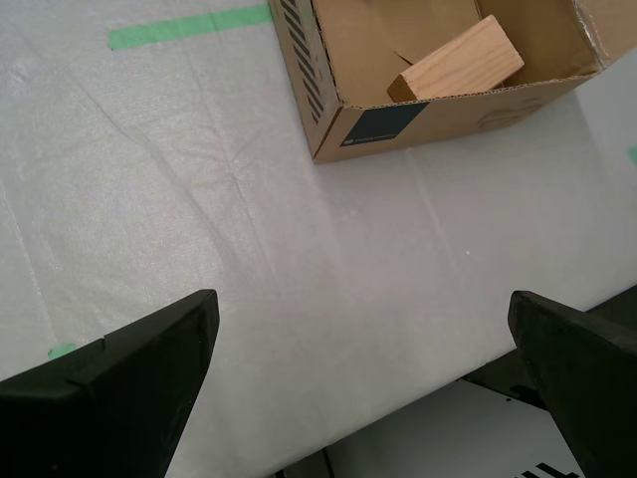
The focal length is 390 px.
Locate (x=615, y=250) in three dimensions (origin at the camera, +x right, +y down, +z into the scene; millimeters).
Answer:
(323, 8, 433)

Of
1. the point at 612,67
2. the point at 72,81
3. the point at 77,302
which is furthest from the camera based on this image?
the point at 612,67

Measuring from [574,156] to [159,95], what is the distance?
17.26 inches

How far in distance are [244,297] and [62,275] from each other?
5.54 inches

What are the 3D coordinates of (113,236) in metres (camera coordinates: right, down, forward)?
(-0.172, -0.005, 0.315)

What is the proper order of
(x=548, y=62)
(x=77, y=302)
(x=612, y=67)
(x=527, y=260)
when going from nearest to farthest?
(x=77, y=302) < (x=548, y=62) < (x=527, y=260) < (x=612, y=67)

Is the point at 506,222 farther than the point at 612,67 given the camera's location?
No

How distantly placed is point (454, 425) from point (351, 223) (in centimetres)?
52.4

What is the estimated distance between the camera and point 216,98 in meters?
0.352

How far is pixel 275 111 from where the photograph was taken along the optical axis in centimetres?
36.4

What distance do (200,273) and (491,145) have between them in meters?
0.320

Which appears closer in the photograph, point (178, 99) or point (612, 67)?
point (178, 99)

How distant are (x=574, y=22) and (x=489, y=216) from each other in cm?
18.1

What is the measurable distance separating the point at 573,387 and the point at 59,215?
0.351 m

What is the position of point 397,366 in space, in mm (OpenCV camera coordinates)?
(64, 112, 355)

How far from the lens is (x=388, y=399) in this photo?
0.349 meters

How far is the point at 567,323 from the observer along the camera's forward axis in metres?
0.083

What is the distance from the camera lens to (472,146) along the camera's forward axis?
1.338ft

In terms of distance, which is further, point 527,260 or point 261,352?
point 527,260

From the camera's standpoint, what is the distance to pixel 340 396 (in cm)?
33.9

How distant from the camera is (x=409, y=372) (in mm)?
357

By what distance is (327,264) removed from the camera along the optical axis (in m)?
0.354

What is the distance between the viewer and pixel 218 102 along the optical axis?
0.352 m
